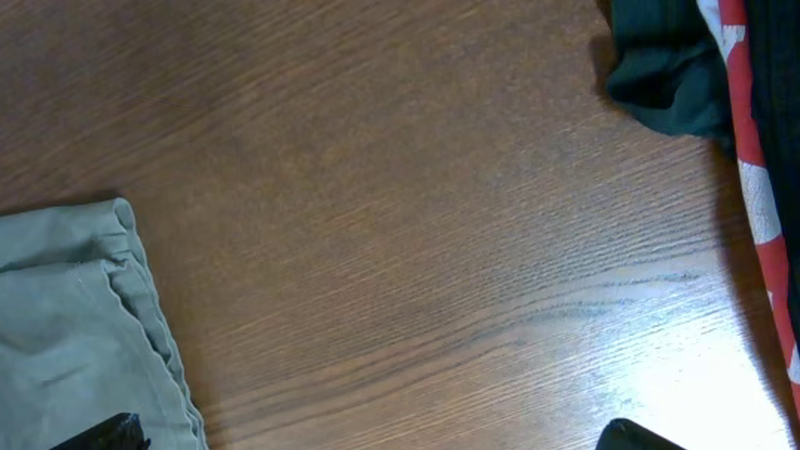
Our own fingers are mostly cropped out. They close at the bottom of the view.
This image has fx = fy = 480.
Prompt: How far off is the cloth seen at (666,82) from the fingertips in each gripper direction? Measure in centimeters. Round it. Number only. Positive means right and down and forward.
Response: 14, -6, 17

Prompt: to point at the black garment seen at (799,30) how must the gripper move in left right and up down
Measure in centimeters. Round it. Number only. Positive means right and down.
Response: 17, -8

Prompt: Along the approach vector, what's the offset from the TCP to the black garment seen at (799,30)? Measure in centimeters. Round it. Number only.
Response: 14

